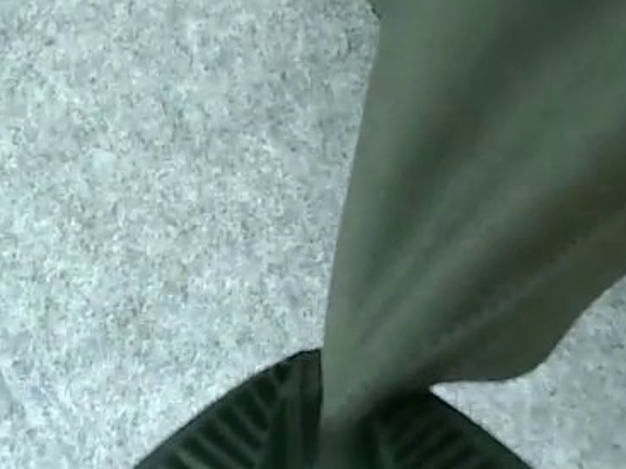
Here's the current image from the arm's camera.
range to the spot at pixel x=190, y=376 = 0.207 m
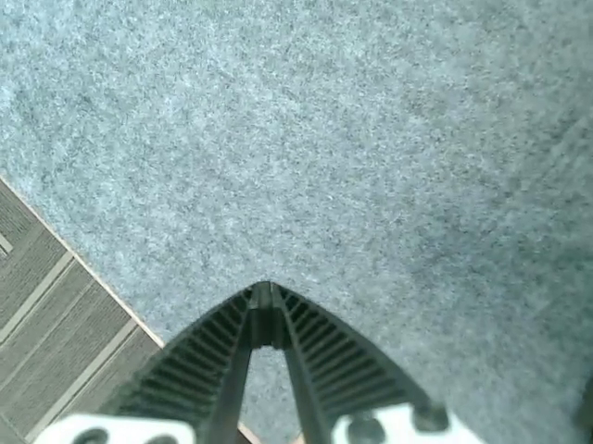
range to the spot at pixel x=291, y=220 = 0.238 m
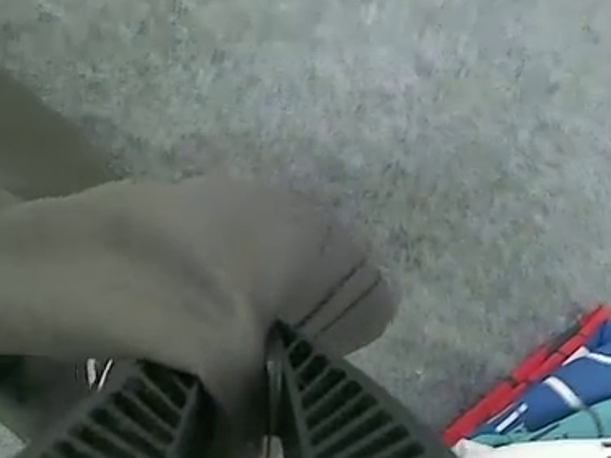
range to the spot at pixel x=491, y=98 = 0.376 m
